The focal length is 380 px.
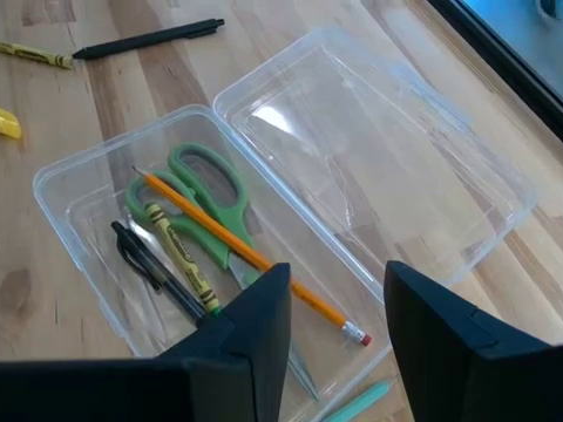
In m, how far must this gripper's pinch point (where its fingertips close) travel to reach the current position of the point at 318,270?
0.16

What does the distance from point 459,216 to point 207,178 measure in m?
0.20

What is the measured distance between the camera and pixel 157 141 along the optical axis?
1.002 feet

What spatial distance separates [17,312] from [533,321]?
336 millimetres

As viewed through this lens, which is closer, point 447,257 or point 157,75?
point 447,257

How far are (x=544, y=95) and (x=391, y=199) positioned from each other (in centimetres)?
22.7

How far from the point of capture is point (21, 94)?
0.32m

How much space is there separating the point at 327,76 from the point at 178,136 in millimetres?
162

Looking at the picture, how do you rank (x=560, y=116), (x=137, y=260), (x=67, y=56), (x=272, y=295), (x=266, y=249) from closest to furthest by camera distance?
1. (x=272, y=295)
2. (x=137, y=260)
3. (x=266, y=249)
4. (x=67, y=56)
5. (x=560, y=116)

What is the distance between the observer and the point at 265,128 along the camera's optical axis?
1.078 ft

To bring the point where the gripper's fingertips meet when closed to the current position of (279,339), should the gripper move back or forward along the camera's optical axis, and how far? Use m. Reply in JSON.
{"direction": "back", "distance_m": 0.027}

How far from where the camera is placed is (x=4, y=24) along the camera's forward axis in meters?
0.36

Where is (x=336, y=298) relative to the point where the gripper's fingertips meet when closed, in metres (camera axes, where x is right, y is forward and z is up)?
(0.021, 0.145, -0.039)

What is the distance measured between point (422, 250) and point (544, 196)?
0.467 feet

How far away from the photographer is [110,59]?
35.0cm

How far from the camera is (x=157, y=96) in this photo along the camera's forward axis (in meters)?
0.33

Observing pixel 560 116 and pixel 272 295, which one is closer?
pixel 272 295

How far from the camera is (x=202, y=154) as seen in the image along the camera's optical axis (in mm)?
294

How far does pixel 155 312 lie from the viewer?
0.23 meters

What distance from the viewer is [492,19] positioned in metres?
2.27

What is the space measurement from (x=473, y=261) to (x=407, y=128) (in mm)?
138

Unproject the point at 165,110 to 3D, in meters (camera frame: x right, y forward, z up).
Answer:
(-0.097, 0.326, 0.084)

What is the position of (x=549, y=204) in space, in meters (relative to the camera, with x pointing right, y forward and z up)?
(0.236, 0.322, 0.006)

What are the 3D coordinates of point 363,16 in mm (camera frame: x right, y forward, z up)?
(96, 442, 228)

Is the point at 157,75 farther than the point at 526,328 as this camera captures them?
Yes

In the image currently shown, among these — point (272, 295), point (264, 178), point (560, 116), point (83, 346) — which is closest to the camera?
point (272, 295)

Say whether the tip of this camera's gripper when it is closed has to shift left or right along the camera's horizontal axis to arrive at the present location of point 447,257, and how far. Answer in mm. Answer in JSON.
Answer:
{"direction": "right", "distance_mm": 110}
